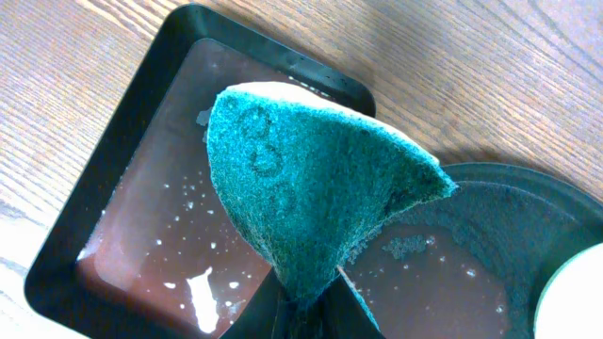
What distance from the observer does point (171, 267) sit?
27.3cm

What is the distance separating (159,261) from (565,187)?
38.0 centimetres

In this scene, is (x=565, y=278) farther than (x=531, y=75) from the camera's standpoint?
No

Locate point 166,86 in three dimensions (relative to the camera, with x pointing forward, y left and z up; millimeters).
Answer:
(278, 125, 76)

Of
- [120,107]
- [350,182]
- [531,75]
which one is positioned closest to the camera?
[350,182]

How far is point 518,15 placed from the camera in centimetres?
30.4

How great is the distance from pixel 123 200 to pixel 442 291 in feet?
0.991

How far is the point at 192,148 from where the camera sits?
280 mm

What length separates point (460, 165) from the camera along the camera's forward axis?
0.286 meters

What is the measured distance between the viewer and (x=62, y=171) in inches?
10.80

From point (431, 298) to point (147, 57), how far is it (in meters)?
0.322

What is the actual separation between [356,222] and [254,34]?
0.756 feet

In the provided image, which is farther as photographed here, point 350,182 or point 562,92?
point 562,92

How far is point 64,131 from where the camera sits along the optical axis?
277 millimetres

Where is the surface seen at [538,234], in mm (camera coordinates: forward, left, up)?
(287, -222, -61)

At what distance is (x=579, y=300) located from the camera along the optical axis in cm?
27.4

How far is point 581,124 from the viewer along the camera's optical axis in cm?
30.0

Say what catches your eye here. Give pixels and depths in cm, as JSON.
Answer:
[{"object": "teal sponge", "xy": [311, 189], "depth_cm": 6.9}]
